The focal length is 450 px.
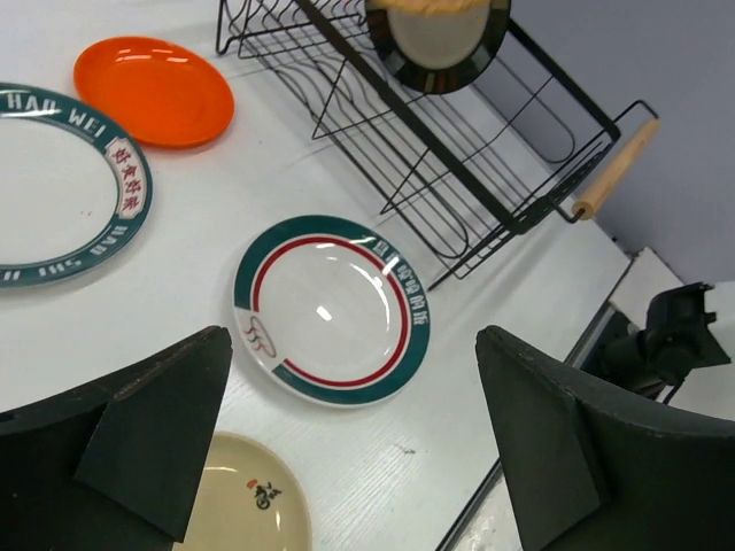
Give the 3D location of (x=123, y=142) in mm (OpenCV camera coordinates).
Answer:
(-227, -128, 409)

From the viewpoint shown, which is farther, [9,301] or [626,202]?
[626,202]

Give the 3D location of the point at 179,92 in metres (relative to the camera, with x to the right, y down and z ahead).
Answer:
(-0.206, -0.205, 0.482)

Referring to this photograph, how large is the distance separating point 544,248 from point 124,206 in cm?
52.7

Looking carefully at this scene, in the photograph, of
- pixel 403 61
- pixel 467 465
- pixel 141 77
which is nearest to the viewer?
pixel 467 465

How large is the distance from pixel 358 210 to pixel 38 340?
326mm

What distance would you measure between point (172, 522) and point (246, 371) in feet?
0.922

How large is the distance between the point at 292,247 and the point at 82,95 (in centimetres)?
24.2

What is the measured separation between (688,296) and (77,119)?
2.085ft

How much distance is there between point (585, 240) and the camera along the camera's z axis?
0.695m

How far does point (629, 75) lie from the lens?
2.153ft

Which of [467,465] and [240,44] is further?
[240,44]

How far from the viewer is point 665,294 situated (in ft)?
1.668

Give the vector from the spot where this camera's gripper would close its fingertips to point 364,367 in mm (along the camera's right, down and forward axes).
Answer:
(0, 64, 273)

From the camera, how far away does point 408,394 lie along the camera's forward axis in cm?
43.6

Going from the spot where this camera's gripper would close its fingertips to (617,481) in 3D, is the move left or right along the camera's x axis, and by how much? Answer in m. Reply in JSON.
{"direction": "right", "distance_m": 0.043}

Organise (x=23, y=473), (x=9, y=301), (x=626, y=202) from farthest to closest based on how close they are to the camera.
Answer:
(x=626, y=202)
(x=9, y=301)
(x=23, y=473)

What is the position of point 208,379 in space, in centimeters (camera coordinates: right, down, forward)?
(-4.6, 2.8, 12.8)

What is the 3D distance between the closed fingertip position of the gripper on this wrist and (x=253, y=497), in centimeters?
24.8

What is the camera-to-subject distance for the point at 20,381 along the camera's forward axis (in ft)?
1.011

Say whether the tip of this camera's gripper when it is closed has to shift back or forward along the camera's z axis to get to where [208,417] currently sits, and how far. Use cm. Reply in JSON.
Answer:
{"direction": "back", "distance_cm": 2.2}

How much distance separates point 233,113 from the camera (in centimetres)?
50.8

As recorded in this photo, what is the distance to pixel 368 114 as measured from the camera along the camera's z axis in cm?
60.7

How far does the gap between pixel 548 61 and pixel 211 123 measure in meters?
0.430

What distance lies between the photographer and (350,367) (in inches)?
16.45

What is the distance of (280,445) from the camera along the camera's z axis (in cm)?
36.3
